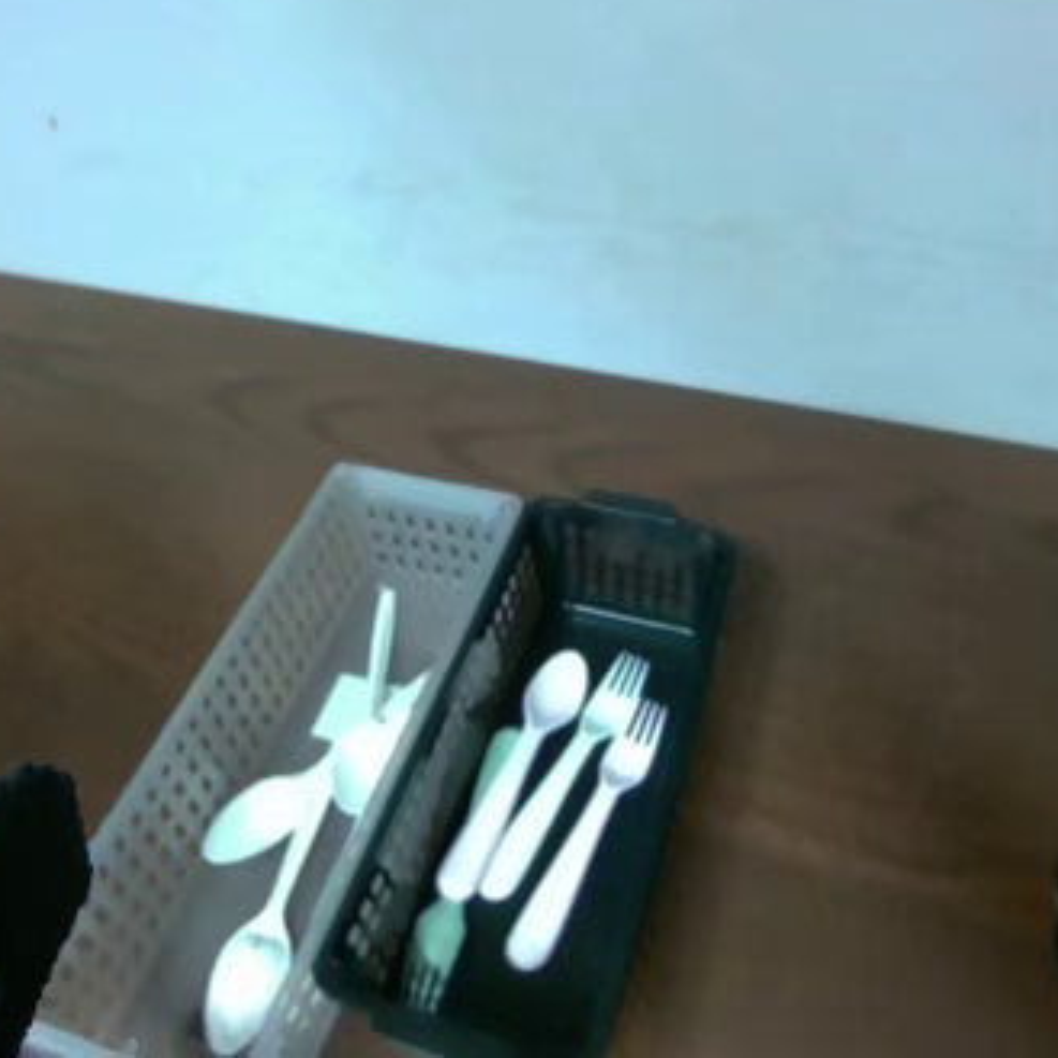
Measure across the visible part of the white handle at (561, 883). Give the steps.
True size ≈ 10.1 cm
Opposite edges: (518, 969), (609, 788)
Size in pixels = √((609 - 518)² + (969 - 788)²) = 203 px
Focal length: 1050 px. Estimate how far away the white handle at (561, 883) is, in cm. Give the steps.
Depth = focal length × true size / size in pixels = 1050 × 10.1 / 203 = 52.2 cm
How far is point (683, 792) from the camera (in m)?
0.576
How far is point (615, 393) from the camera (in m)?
0.812
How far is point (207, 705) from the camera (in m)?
0.546
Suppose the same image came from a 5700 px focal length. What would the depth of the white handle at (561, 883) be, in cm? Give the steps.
Depth = focal length × true size / size in pixels = 5700 × 10.1 / 203 = 283.6 cm
